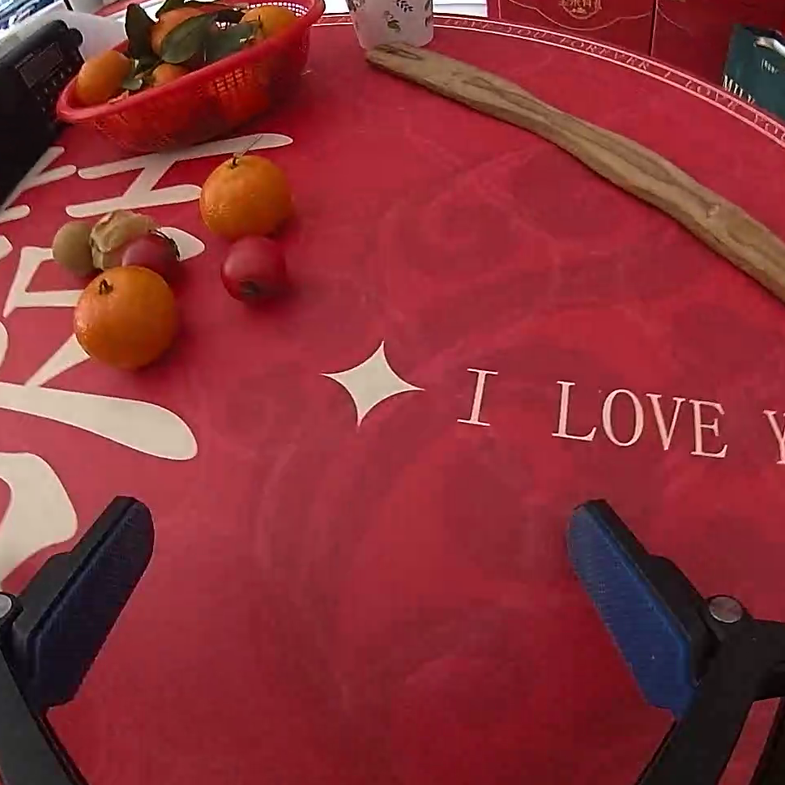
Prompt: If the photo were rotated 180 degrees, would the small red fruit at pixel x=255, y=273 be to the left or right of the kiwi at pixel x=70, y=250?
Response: left

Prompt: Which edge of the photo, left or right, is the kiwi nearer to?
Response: left

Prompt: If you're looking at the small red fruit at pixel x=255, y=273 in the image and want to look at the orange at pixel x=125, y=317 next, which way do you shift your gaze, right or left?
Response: left

